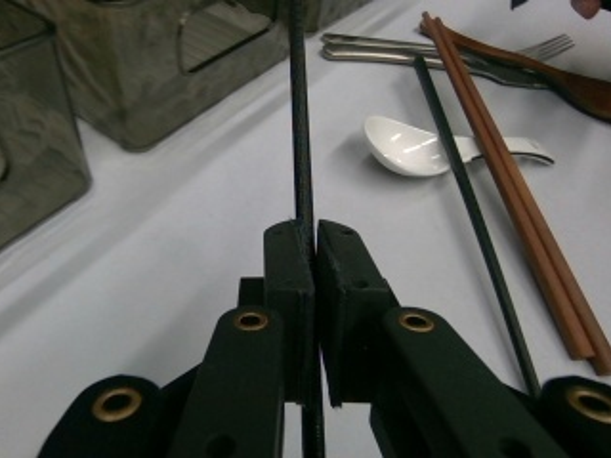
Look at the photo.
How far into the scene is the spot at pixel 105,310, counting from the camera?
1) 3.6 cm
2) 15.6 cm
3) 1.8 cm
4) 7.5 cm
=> 2) 15.6 cm
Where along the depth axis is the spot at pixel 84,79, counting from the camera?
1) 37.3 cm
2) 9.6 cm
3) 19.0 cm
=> 3) 19.0 cm
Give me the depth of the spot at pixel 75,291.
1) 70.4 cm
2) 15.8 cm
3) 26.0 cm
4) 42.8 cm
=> 2) 15.8 cm
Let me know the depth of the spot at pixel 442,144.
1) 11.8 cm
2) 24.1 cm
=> 2) 24.1 cm
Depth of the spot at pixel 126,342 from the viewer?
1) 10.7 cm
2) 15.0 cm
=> 2) 15.0 cm
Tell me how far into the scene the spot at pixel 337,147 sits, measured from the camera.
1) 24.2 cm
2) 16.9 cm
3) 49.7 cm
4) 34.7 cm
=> 1) 24.2 cm
